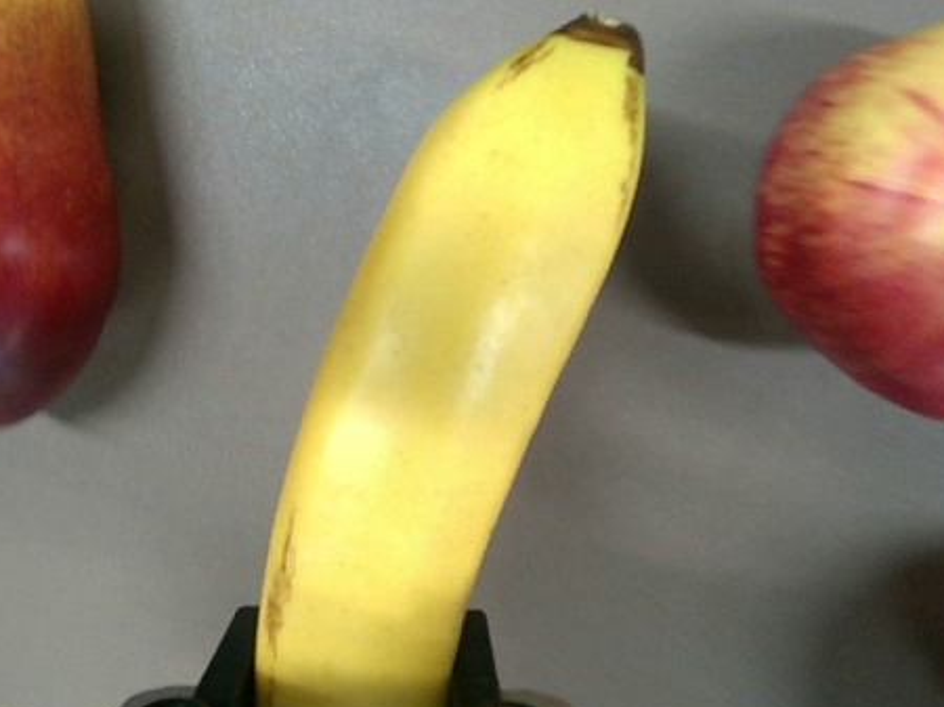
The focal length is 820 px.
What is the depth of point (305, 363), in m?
0.219
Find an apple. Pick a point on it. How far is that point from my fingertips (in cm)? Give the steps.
Where the fingertips would meet: pixel (358, 683), depth ~ 16.4 cm
Apple: pixel (917, 173), depth ~ 12.8 cm
Forward = object depth - fingertip depth = 12.8 - 16.4 = -3.6 cm
Right of the fingertips ~ 9.1 cm
Down from the fingertips ~ -9.5 cm
Straight-line distance = sqrt(forward**2 + right**2 + down**2) = sqrt((-3.6)**2 + 9.1**2 + (-9.5)**2) = 13.6 cm
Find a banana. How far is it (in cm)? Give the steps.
Position in the image: (489, 256)
Edge pixels: (310, 401), (517, 468)
Apparent size = sqrt((517 - 310)**2 + (468 - 401)**2) = 218 px
Physical size ~ 3.4 cm
Distance from the camera = focal length * physical size / apparent size = 820 * 3.4 / 218 = 12.8 cm
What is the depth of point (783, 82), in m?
0.185
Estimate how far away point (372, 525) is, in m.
0.124
